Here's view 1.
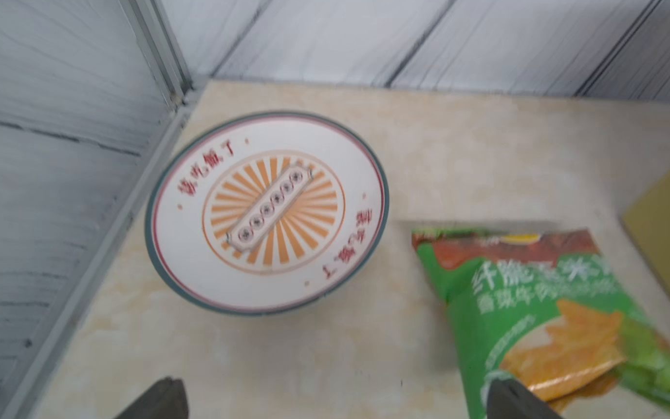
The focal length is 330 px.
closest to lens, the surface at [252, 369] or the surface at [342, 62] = The surface at [252, 369].
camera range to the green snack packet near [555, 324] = 7.1 inches.
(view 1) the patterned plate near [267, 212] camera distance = 10.8 inches.
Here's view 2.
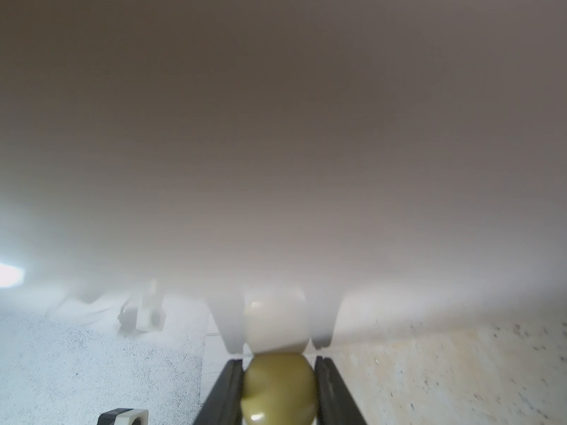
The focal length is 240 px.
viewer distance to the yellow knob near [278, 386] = 2.8 inches.
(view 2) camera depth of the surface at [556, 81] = 1.6 inches.
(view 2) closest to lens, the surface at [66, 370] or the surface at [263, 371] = The surface at [263, 371].
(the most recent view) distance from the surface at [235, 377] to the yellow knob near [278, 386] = 0.6 inches.
